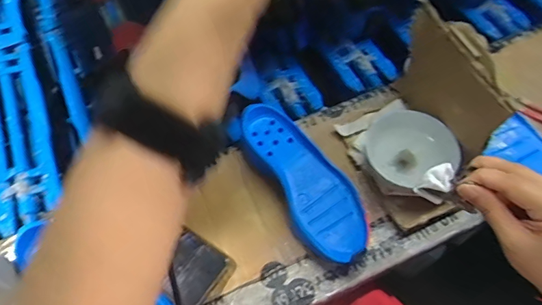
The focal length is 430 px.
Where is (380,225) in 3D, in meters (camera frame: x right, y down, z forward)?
(0.138, 0.092, 0.539)

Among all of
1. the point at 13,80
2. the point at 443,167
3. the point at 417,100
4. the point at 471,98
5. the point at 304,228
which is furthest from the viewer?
the point at 13,80

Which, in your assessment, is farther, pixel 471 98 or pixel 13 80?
pixel 13 80

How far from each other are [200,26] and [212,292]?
1.223ft

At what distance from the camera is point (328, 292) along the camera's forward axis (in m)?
0.50

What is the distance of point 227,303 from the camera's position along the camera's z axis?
1.628ft

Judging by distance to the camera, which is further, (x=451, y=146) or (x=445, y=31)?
(x=451, y=146)

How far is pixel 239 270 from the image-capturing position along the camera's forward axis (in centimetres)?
51.1

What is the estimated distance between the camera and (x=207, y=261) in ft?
1.64

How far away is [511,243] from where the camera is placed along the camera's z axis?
35.1 cm

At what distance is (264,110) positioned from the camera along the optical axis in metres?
0.58

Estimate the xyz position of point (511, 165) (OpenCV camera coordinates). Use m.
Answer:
(0.202, 0.011, 0.359)

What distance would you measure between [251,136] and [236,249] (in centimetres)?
15.0

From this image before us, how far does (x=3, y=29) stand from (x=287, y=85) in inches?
21.48

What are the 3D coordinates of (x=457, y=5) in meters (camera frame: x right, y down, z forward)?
(0.355, -0.281, 0.811)

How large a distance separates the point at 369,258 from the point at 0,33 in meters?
0.76

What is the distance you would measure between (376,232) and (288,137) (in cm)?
16.6

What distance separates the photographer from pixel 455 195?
0.39 m

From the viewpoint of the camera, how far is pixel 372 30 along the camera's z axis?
72.2 centimetres

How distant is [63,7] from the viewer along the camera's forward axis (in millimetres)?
809

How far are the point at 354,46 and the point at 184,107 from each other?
0.58 meters

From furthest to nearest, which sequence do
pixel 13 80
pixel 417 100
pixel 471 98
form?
pixel 13 80, pixel 417 100, pixel 471 98

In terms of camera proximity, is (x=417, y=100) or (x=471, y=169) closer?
(x=471, y=169)
